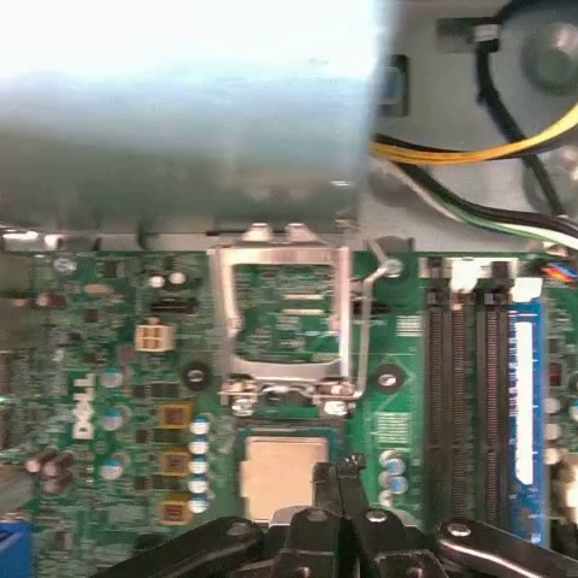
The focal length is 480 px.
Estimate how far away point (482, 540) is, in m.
0.099
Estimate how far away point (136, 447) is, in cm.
18.9
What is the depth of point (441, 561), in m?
0.098
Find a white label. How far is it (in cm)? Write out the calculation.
Pixel: (524, 331)
Edges: (523, 323), (523, 483)
Size in the image = 483 - 323 = 160 px
Physical size: about 5.4 cm
Depth = focal length * physical size / size in the image = 480 * 5.4 / 160 = 16.2 cm
